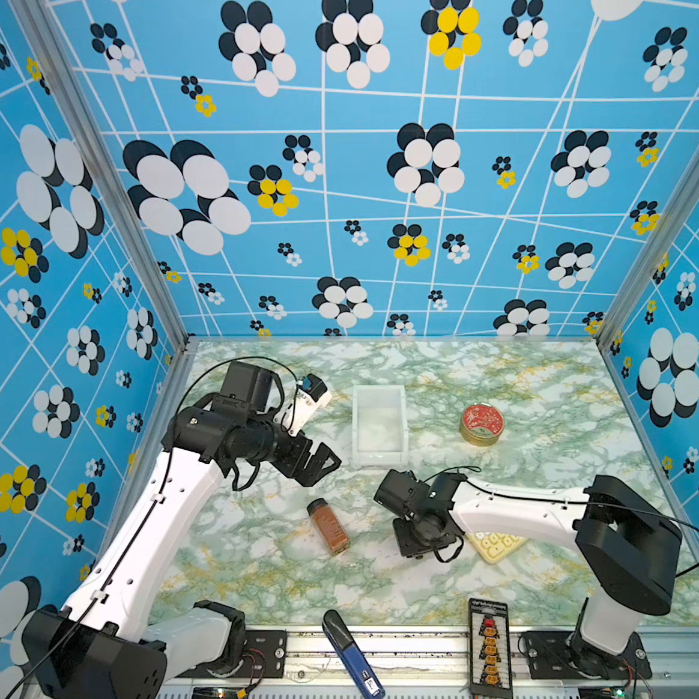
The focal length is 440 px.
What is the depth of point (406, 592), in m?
0.823
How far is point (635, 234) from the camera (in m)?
1.013
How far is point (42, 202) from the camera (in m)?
0.764
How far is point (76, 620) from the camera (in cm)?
38.6
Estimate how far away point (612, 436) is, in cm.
102.9
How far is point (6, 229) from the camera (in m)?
0.672
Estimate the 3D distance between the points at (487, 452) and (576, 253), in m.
0.525
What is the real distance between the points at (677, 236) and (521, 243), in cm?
32.6
